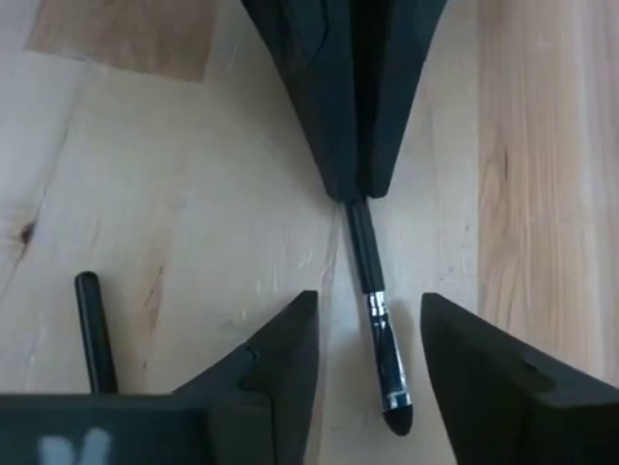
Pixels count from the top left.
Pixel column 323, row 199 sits 11.4 centimeters from the camera.
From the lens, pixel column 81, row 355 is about 9.6 centimeters away.
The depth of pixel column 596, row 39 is 14.8 centimeters.
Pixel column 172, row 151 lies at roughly 10.9 centimeters from the camera.
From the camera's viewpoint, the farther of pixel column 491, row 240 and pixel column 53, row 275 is pixel column 491, row 240.
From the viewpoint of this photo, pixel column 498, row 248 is 12.0 centimeters away.
